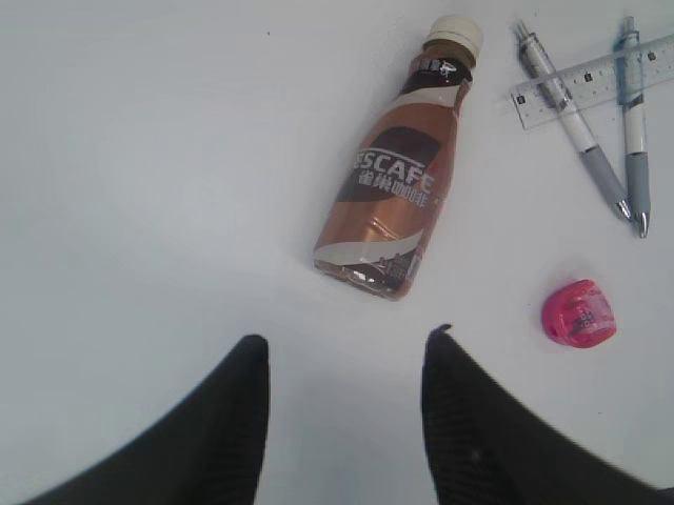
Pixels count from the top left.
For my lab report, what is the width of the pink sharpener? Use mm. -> 41
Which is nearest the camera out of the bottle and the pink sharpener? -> bottle
